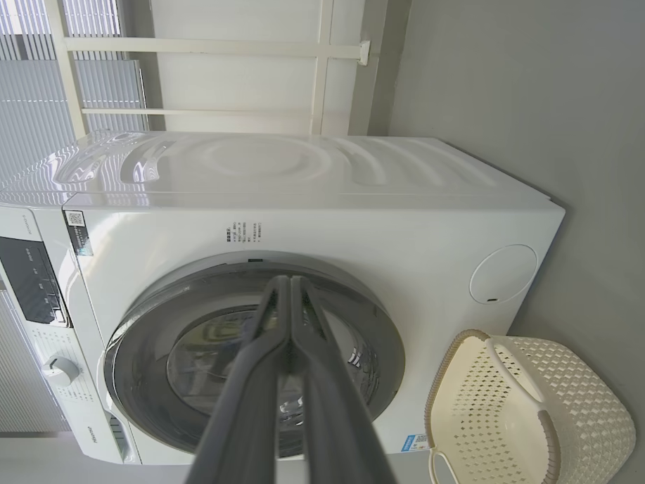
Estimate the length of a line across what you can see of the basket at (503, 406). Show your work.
True size ~ 27.9 cm
Edges: (426, 406), (624, 406)
Size in the image = 624 - 426 = 198 px
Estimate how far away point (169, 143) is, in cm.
65.4
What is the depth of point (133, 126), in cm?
114.1
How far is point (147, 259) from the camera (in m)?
0.450
